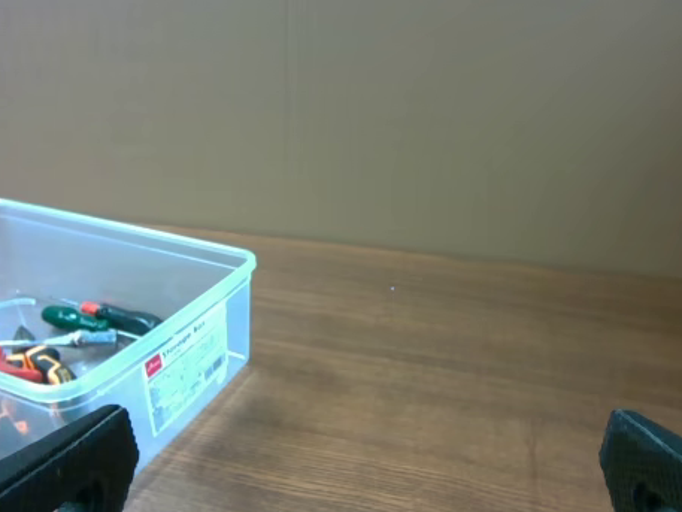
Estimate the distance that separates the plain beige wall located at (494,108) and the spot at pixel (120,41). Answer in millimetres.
462 millimetres.
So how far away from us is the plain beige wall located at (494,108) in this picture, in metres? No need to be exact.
0.54 metres.
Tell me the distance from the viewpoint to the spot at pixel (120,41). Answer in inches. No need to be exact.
24 inches.
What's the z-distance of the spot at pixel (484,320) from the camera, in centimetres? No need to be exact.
48 centimetres.
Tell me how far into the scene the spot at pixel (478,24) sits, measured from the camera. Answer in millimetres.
508 millimetres.
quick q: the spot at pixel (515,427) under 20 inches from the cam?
Yes.
